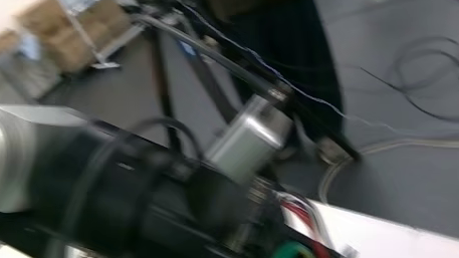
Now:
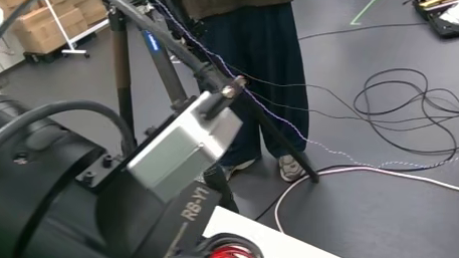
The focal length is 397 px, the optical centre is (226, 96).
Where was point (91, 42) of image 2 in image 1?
[122, 54]
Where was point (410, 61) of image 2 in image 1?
[439, 30]
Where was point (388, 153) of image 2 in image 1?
[427, 124]
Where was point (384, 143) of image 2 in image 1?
[422, 114]
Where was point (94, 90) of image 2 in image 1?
[132, 100]
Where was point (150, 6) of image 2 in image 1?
[181, 15]
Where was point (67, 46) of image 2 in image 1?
[97, 61]
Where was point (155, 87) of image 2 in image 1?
[188, 90]
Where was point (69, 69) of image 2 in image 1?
[104, 83]
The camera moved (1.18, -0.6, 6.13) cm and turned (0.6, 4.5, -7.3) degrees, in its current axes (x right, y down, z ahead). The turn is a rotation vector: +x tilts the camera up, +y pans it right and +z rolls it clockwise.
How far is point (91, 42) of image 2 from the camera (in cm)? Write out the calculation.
In image 1: (122, 54)
Lens distortion: small
Without the rotation = (122, 54) rotated by (-0.6, -4.5, 7.3) degrees = (94, 42)
Shift in x = 94 - 91 = 3 px, too small to triangulate
Depth by eye ≈ 487.6 cm
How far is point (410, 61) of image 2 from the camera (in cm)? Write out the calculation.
In image 1: (439, 30)
Lens distortion: small
Without the rotation = (439, 30) rotated by (-0.6, -4.5, 7.3) degrees = (406, 61)
Shift in x = 406 - 410 = -4 px, too small to triangulate
Depth by eye ≈ 237.7 cm
